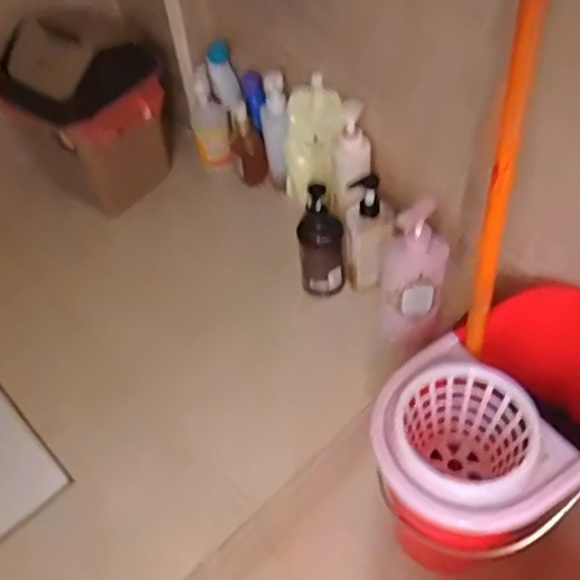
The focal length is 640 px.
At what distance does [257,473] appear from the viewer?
1.021 m

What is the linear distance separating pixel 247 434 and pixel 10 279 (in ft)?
1.634

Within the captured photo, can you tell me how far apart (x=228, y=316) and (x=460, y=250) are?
423 mm

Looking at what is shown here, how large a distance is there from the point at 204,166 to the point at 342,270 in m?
0.423

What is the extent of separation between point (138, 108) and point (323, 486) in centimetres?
71.4

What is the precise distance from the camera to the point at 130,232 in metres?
1.237

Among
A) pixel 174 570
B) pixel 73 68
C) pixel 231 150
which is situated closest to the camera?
pixel 174 570

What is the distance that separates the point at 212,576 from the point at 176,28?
952mm

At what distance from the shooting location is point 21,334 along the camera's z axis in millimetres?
1094

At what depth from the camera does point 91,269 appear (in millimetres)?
1178

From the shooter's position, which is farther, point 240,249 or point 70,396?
point 240,249

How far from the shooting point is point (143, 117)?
1.140m

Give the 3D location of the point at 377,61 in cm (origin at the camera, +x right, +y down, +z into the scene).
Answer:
(13.3, -34.9, 96.9)

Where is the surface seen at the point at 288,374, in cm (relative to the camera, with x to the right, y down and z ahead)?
(-0.2, 14.4, 109.0)

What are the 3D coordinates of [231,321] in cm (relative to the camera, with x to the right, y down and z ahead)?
(-10.5, 5.7, 115.0)

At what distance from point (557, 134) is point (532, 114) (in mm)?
36

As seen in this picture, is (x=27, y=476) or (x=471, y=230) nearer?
(x=27, y=476)

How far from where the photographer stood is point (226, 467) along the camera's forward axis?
1032 mm

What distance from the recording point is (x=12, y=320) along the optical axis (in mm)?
1102

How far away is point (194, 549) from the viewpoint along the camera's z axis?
0.941 m

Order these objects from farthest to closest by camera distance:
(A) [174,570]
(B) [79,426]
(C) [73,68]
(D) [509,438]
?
1. (C) [73,68]
2. (B) [79,426]
3. (A) [174,570]
4. (D) [509,438]

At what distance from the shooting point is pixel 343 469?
3.316 ft

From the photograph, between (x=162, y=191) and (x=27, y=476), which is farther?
(x=162, y=191)
